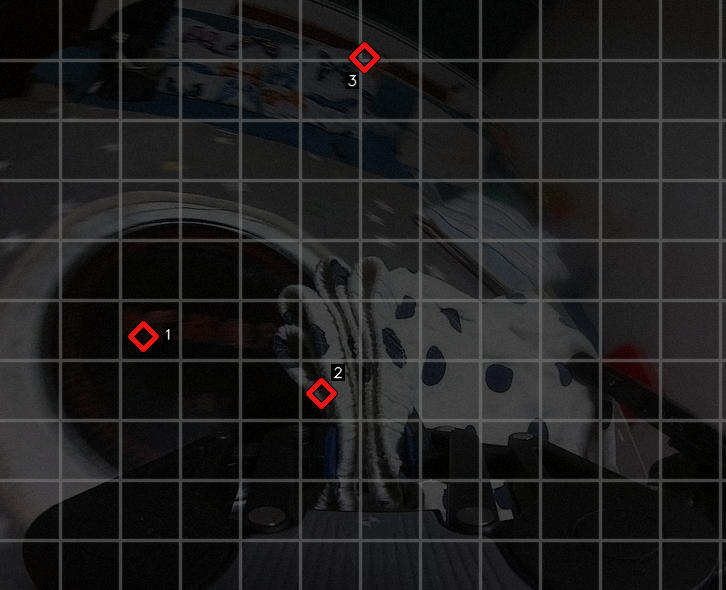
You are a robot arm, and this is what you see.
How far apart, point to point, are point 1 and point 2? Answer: About 13.8 cm
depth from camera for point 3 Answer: About 153.5 cm
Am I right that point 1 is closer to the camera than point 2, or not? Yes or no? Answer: No
